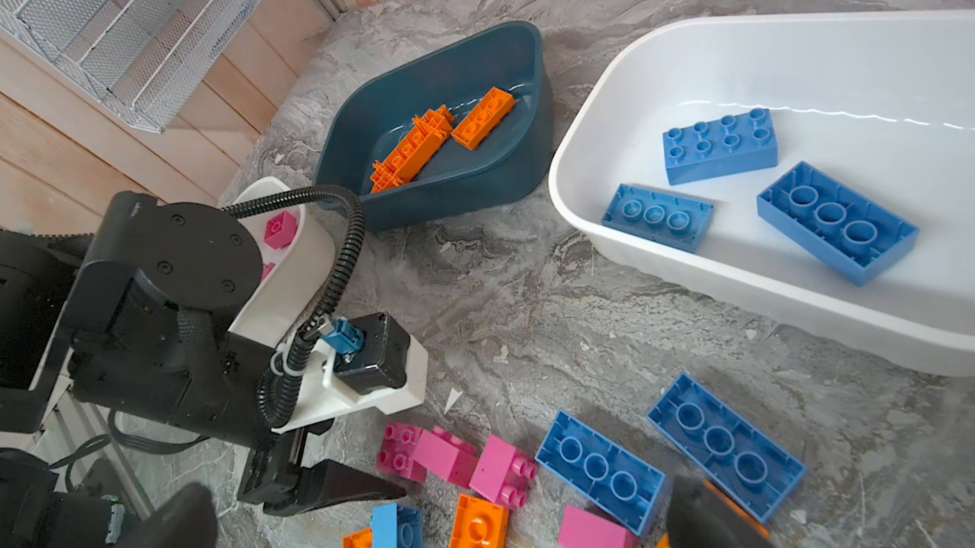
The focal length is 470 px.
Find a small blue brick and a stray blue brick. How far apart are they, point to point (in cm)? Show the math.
Small blue brick: pixel (726, 146), depth ≈ 30.2 cm
Stray blue brick: pixel (614, 479), depth ≈ 25.0 cm
Offset across the image ≈ 20.0 cm
Depth offset = 30.2 - 25.0 = 5.2 cm
Total distance = sqrt(offset across the image^2 + depth offset^2) = sqrt(20.0^2 + 5.2^2) = 20.7 cm
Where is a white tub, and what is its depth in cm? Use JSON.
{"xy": [971, 114], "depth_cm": 25.1}
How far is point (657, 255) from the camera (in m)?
0.257
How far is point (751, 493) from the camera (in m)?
0.223
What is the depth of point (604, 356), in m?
0.305
